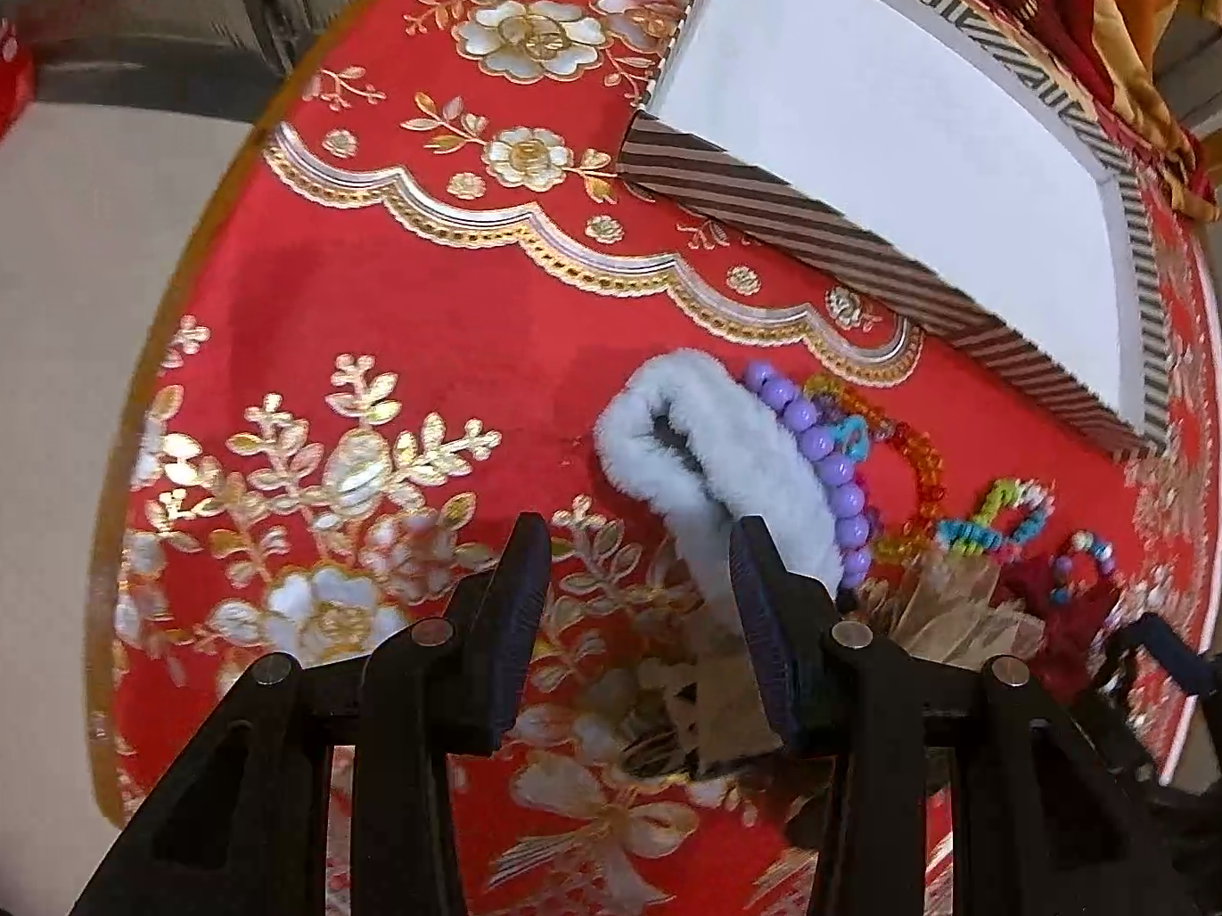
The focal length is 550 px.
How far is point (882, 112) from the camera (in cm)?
22.4
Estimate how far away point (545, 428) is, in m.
0.165
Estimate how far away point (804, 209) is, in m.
0.162
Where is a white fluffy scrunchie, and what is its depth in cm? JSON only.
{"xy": [716, 452], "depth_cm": 12.5}
